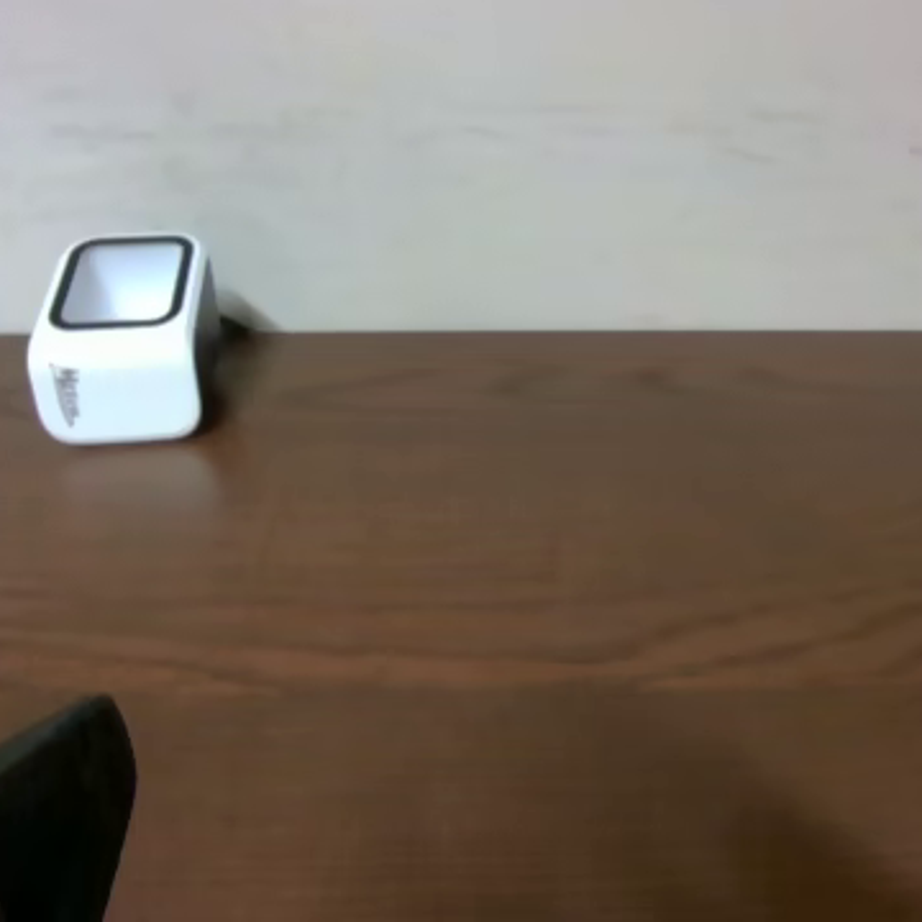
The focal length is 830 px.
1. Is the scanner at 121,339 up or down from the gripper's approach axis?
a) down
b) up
a
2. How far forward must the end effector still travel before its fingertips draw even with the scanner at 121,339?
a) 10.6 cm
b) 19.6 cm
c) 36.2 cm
c
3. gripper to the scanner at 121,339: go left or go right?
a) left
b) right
a
